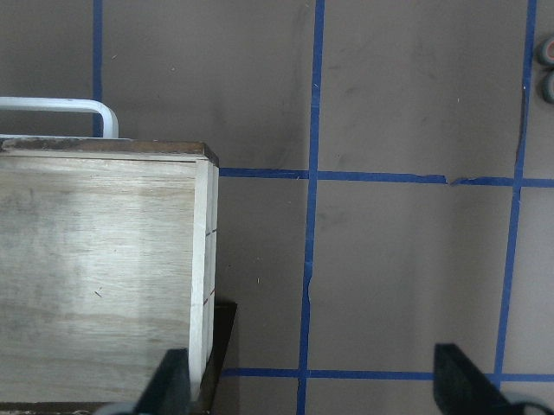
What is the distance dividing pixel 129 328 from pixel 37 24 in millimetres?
343

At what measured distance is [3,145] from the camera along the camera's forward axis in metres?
0.274

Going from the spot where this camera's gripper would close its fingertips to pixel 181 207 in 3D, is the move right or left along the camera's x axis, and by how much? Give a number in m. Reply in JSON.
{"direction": "left", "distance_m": 0.094}

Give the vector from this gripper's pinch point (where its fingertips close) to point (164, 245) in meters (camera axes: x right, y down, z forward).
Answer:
(-0.109, -0.027, 0.180)

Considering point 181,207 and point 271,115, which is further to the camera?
point 271,115

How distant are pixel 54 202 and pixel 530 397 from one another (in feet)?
1.875

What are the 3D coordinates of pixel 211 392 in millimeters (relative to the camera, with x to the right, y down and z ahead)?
(-49, 135, 296)

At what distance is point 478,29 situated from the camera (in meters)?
0.441

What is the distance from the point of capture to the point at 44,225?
0.339 m

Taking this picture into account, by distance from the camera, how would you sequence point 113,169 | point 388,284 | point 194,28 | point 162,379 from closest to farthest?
point 162,379 < point 113,169 < point 194,28 < point 388,284

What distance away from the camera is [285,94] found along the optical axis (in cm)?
44.5

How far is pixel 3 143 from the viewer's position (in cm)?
27.4

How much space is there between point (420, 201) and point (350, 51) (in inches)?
7.34

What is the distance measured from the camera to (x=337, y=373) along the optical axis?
0.480 metres

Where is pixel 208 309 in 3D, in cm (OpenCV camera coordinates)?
(-5.5, 7.9, 31.6)

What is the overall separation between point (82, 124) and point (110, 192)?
15.3cm

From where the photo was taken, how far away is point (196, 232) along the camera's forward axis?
0.294 m

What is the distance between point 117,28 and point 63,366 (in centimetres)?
34.2

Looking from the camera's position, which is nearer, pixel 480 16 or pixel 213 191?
pixel 213 191

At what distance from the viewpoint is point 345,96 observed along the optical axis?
44.7 centimetres

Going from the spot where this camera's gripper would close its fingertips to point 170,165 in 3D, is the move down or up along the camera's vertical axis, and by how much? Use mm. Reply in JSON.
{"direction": "up", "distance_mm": 93}

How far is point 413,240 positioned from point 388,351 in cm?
13.6

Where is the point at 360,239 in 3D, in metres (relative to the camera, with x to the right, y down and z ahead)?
(0.095, 0.035, 0.465)

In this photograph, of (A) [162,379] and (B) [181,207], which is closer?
(A) [162,379]

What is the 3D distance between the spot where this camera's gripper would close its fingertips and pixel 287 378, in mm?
351

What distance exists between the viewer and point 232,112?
446 millimetres

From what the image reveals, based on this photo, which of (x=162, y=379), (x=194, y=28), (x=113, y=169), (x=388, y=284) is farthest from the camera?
(x=388, y=284)
